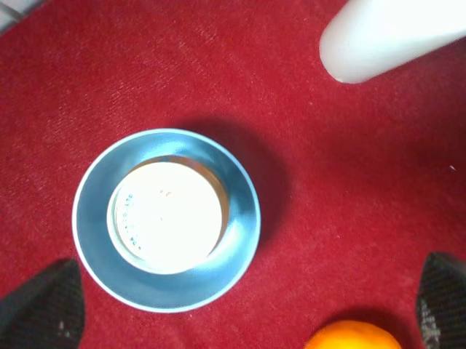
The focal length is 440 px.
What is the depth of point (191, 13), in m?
0.317
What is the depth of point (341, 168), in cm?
32.5
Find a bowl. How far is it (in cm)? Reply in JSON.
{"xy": [239, 225], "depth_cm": 30.3}
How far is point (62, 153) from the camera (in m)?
0.324
